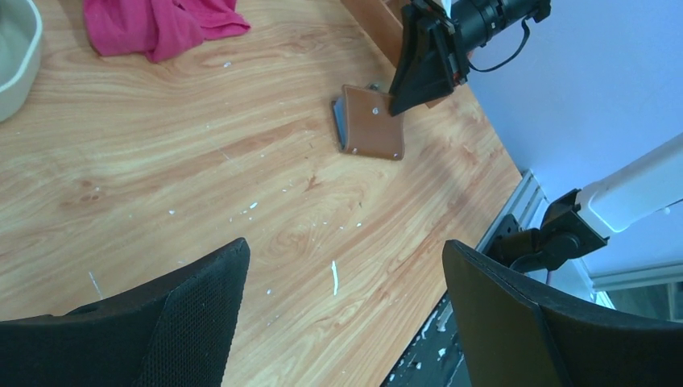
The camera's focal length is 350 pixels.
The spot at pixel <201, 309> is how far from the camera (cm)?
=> 9.9 cm.
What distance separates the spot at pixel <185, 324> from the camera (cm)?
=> 8.9 cm.
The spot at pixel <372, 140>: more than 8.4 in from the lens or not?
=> Yep.
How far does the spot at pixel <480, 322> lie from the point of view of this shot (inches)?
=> 4.1 in.
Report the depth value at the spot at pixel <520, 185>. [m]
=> 0.721 m.
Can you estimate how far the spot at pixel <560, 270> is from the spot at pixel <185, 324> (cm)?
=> 77.1 cm.
